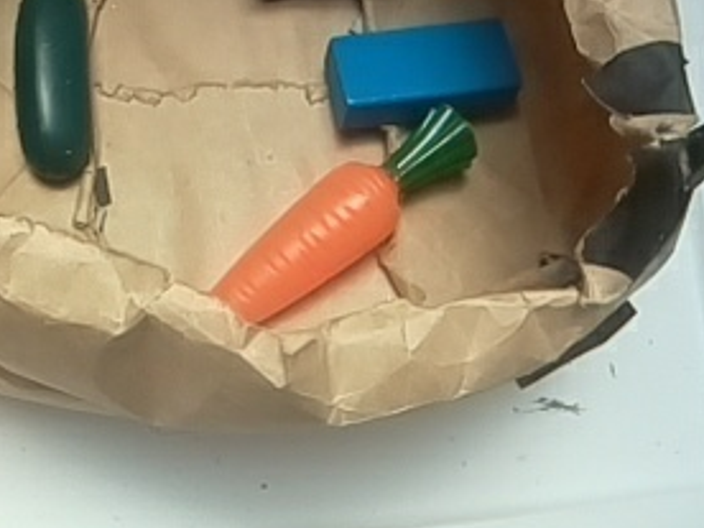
distance from camera to the point at (144, 103)? Answer in a sentence. Seen from the camera, the point at (144, 103) lies at a depth of 319 mm.
Give the depth of the blue block relative to the camera. Answer in a sentence. Answer "NOT_FOUND" if you can't see it. The z-distance from the camera to the blue block is 327 mm.
Determine whether the point at (82, 307) or the point at (202, 95) is closer to the camera. Answer in a sentence. Of the point at (82, 307) and the point at (202, 95), the one in front from the camera's view is the point at (82, 307).
